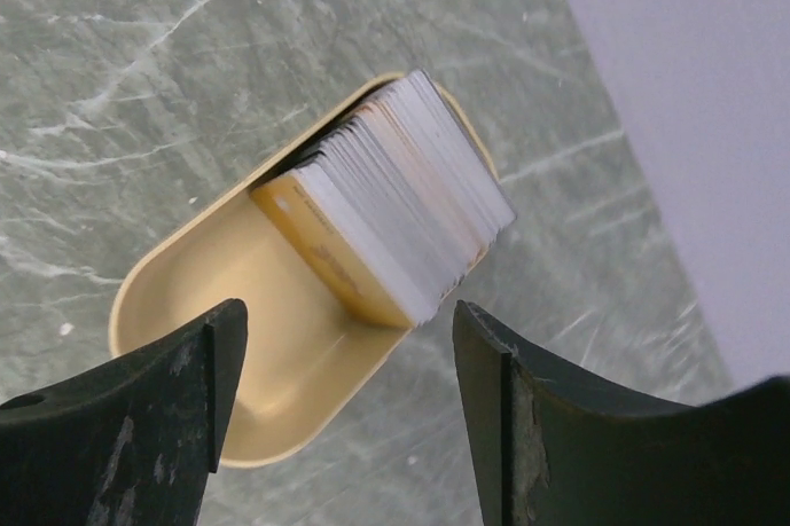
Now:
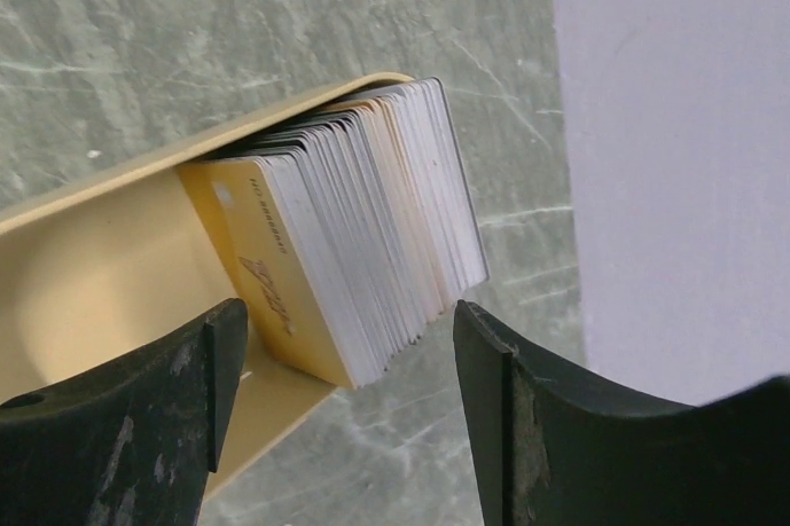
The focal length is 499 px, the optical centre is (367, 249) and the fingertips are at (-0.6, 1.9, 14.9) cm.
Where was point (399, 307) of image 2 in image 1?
[438, 256]
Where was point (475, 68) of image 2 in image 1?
[479, 38]
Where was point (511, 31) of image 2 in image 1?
out of view
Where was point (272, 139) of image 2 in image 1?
[304, 154]
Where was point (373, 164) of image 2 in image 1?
[382, 150]
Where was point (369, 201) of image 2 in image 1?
[387, 178]
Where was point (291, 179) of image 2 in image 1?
[321, 179]
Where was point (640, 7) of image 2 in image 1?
out of view
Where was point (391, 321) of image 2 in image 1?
[434, 269]
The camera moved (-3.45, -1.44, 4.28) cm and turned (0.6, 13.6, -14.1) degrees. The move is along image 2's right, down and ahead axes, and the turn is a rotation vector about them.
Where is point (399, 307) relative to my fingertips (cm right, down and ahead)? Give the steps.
Same point in image 1: (438, 256)
Lens distortion: small
Without the rotation = (438, 256) rotated by (-0.6, -13.6, 14.1) degrees = (316, 264)
Disparity in x = 316 - 399 = -83 px
Pixels from centre = 316 - 367 = -51 px
Depth = (focal length × move right - pixels from centre × move ahead) / disparity = (499 × (-3.45) - (-51) × 4.28) / (-83) = (-1721.55 - (-218.28)) / (-83) = -1503.27 / (-83) = 18.1 cm
Right of the camera = (x - centre x) × depth / focal length = (399 - 367) × 18.1 / 499 = 1.2 cm
Down from the camera = (y - centre y) × depth / focal length = (307 - 249) × 18.1 / 499 = 2.1 cm
From the fingertips = (right, down, depth) - fingertips = (1.2, 2.1, 18.1) - (-0.6, 1.9, 14.9) = (1.8, 0.2, 3.2) cm
Is that point where the fingertips would close? no
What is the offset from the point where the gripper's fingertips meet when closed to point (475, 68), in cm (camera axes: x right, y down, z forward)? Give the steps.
Same point in image 1: (479, 38)
Lens distortion: small
Without the rotation = (479, 38) rotated by (-0.6, -13.6, 14.1) degrees = (405, 69)
Disparity in x = 405 - 475 = -70 px
Pixels from centre = 405 - 367 = 38 px
Depth = (focal length × move right - pixels from centre × move ahead) / disparity = (499 × (-3.45) - 38 × 4.28) / (-70) = (-1721.55 - 162.64) / (-70) = -1884.19 / (-70) = 26.9 cm
Right of the camera = (x - centre x) × depth / focal length = (475 - 367) × 26.9 / 499 = 5.8 cm
Down from the camera = (y - centre y) × depth / focal length = (68 - 249) × 26.9 / 499 = -9.8 cm
From the fingertips = (right, down, depth) - fingertips = (5.8, -9.8, 26.9) - (-0.6, 1.9, 14.9) = (6.4, -11.7, 12.0) cm
Is that point where the fingertips would close? no
